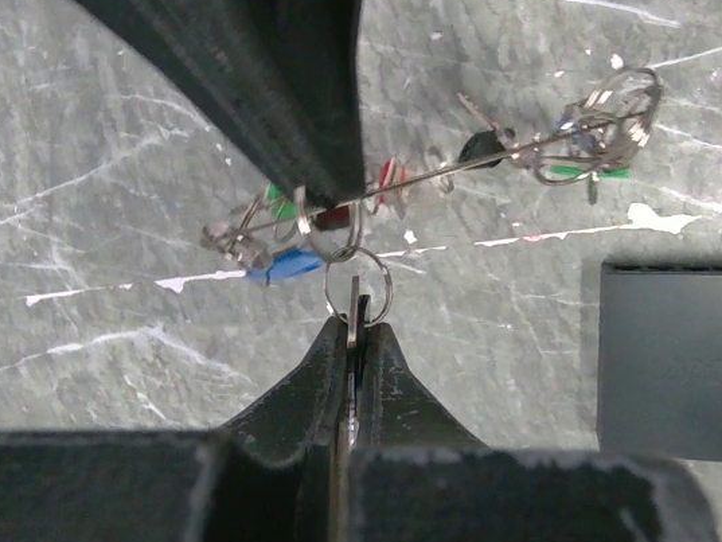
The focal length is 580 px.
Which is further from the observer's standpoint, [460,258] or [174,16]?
[460,258]

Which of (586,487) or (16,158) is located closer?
(586,487)

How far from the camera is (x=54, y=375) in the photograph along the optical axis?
43.8 centimetres

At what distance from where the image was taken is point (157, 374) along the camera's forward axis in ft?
1.35

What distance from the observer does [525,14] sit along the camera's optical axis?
29.6cm

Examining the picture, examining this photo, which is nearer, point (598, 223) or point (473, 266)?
point (598, 223)

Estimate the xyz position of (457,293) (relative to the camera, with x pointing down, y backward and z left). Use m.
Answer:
(0.013, -0.336, -0.057)

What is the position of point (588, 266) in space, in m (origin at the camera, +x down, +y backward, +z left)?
(-0.002, -0.312, -0.125)

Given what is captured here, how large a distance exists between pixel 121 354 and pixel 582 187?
32.4cm

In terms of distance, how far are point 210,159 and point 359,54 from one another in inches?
4.47

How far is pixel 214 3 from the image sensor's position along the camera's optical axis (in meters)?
0.08

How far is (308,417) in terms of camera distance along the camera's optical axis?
0.09m

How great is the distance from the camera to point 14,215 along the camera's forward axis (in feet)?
1.37

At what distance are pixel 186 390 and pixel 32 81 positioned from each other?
230mm

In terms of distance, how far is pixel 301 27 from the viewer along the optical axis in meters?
0.10

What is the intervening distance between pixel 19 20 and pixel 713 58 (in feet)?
1.36

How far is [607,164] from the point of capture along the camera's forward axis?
0.978ft

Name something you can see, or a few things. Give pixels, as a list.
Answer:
- keyring (344, 256)
